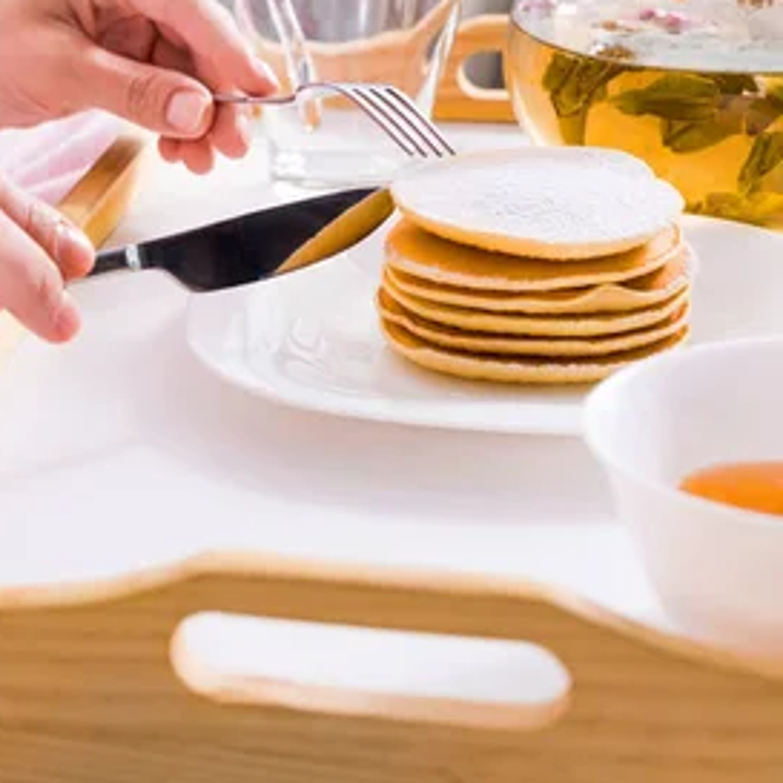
1. Find the depth of the fork. Answer in cm.
I'd say 125.5 cm.
2. In terms of depth, which comes first from the camera: the clear drinking glass or the pancake at x=520, y=362?
The pancake is in front.
3. What's the distance from my viewpoint to the knife at x=233, y=245, in cm?
Close to 113.8 cm.
4. Which one is farther, camera-wise: the spot at pixel x=213, y=337 or the spot at pixel x=701, y=615?
The spot at pixel x=213, y=337 is farther.
5. Give the depth of the spot at pixel x=139, y=489 relative to the camera. Answer in cm.
102.9 cm or so.
6. Straight-line distance, the pancake at x=520, y=362 to the clear drinking glass at x=345, y=21, in cm?
About 24.2 cm.
7. If you measured straight from the knife at x=233, y=245 to the fork at x=374, y=107 with a ruler, what would you get, in cm?
About 14.0 cm.
